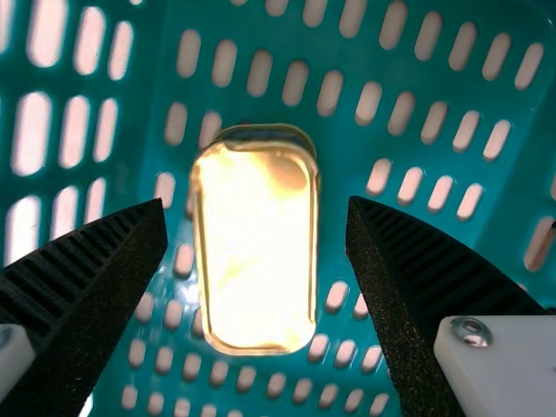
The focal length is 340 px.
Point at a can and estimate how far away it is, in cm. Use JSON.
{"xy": [256, 248], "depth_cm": 14.1}
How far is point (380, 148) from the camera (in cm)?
17.5
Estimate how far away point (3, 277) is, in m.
0.08
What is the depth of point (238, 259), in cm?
14.2
